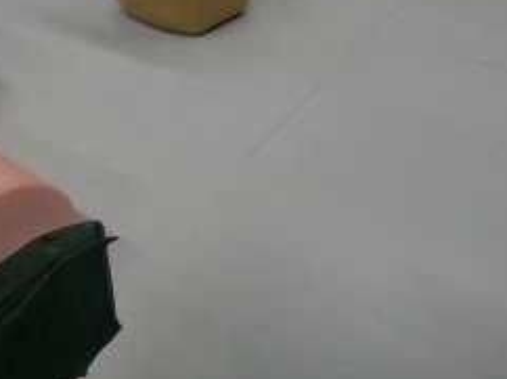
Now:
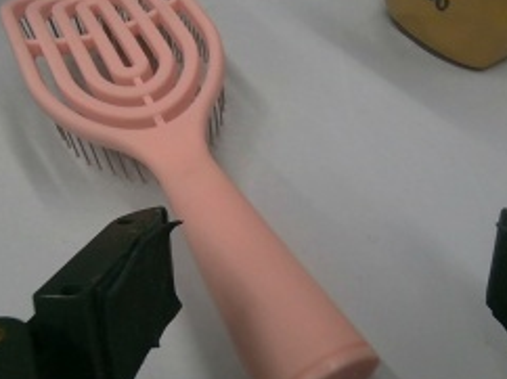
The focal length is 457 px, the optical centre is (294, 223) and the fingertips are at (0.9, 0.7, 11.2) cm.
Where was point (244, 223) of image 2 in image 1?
out of view
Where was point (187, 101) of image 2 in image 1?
out of view
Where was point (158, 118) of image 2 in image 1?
out of view
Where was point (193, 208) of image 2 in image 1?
out of view
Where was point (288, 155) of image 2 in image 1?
[29, 116]
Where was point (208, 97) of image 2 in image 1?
out of view
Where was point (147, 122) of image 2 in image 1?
out of view
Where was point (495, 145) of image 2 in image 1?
[210, 79]
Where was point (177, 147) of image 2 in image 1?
out of view
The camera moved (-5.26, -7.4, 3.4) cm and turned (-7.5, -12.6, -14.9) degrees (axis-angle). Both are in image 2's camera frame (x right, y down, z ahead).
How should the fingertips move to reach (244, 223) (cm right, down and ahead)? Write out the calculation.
In image 1: out of view, so can't triangulate
Estimated depth ~ 13.3 cm
Right of the camera = (x - centre x) * depth / focal length = (244 - 294) * 13.3 / 457 = -1.5 cm
Down from the camera = (y - centre y) * depth / focal length = (223 - 223) * 13.3 / 457 = 0.0 cm
Offset = (right, down, depth) - fingertips = (-1.5, 0.0, 13.3) - (0.9, 0.7, 11.2) = (-2.4, -0.7, 2.1) cm
Between the fingers? no
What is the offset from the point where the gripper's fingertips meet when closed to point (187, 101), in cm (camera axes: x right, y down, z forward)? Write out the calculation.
In image 1: out of view, so can't triangulate
Estimated depth ~ 16.6 cm
Right of the camera = (x - centre x) * depth / focal length = (187 - 294) * 16.6 / 457 = -3.9 cm
Down from the camera = (y - centre y) * depth / focal length = (101 - 223) * 16.6 / 457 = -4.4 cm
Offset = (right, down, depth) - fingertips = (-3.9, -4.4, 16.6) - (0.9, 0.7, 11.2) = (-4.8, -5.1, 5.4) cm
Between the fingers? no
